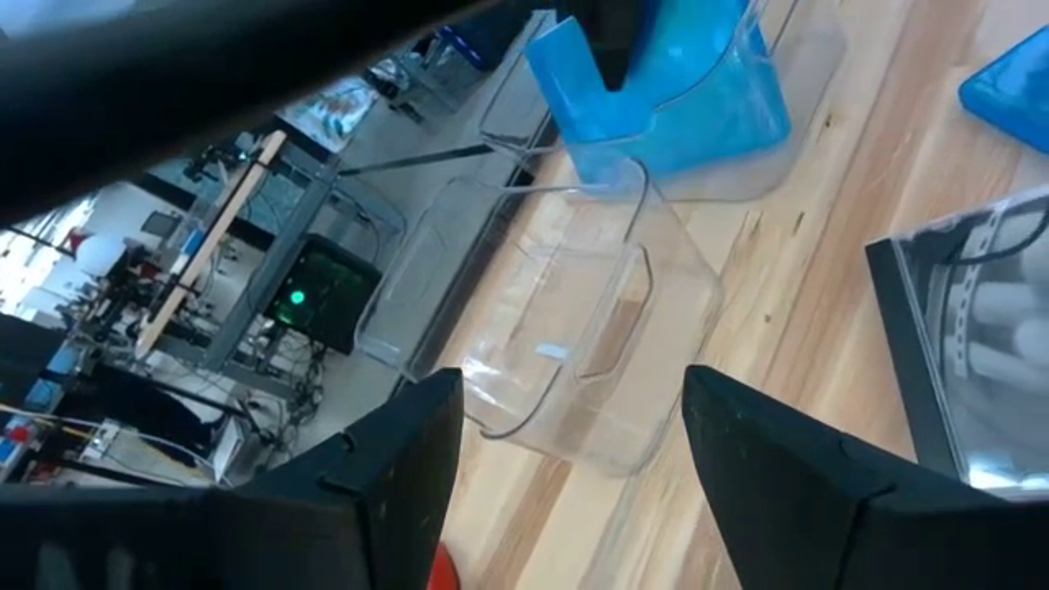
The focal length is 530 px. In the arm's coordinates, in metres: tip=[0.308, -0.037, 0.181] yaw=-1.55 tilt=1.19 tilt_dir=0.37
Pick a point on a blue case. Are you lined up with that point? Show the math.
Blue case: pixel (1003, 95)
Spot straight below the gripper: (865, 577)
Offset right in the picture: about 0.148 m
Offset up in the picture: about 0.199 m
Picture right, in the arm's axes = (cos(yaw), sin(yaw)) = (cos(-1.55), sin(-1.55)) = (0.021, -1.000)
Picture up, in the arm's axes = (-sin(yaw), cos(yaw)) = (1.000, 0.021)
Move = offset right * picture right + offset up * picture up = 0.148 * (0.021, -1.000) + 0.199 * (1.000, 0.021) = (0.202, -0.144) m
Target = tip + move = (0.308, -0.037) + (0.202, -0.144) = (0.510, -0.181) m
Distance to move = sqrt(0.202^2 + (-0.144)^2) = 0.248 m
Lined up (within 0.02 m)? 0.248 >= 0.02, so no
